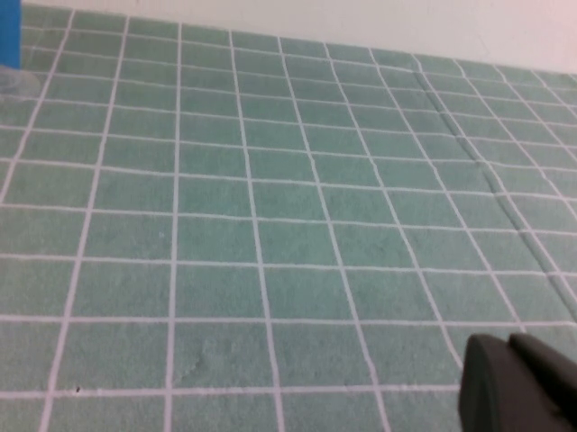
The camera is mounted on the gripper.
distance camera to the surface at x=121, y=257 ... 11.9 in
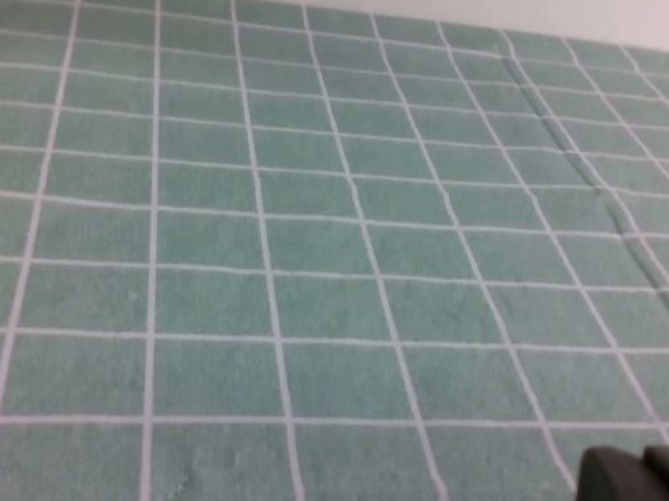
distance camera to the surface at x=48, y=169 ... 14.7 in
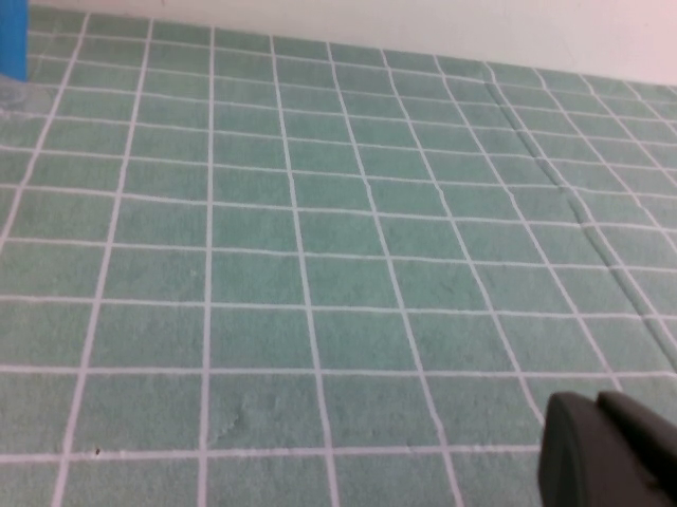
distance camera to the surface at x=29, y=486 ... 8.9 in
